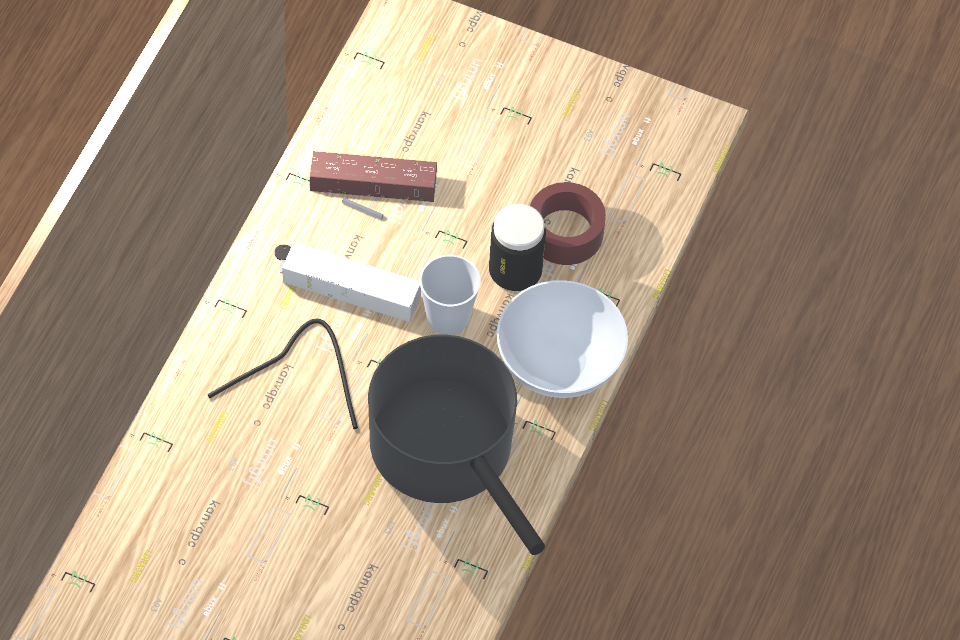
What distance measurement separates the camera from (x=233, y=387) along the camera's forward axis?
183.57 inches

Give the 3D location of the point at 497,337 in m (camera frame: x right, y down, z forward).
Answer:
(0.024, 0.024, 4.641)

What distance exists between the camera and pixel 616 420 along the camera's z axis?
223.04 inches

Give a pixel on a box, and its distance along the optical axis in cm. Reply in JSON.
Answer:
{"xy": [351, 282], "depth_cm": 471.0}

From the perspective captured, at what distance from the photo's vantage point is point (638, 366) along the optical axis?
18.770ft

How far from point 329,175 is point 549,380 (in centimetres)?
44.0

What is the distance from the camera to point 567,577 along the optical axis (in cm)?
551.0

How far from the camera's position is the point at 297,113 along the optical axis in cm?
596.4

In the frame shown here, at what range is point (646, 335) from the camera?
5753mm

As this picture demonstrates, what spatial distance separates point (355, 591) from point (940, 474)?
146.4 cm

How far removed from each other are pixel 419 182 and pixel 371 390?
39.2 cm

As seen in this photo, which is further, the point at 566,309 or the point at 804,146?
the point at 804,146

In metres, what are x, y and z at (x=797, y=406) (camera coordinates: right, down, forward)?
(0.533, 0.145, 5.691)

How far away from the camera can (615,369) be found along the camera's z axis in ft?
15.161

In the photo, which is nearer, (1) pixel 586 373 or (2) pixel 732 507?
(1) pixel 586 373

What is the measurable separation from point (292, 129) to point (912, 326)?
113.2cm

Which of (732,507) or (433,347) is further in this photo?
(732,507)

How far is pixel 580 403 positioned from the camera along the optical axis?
4.669 meters
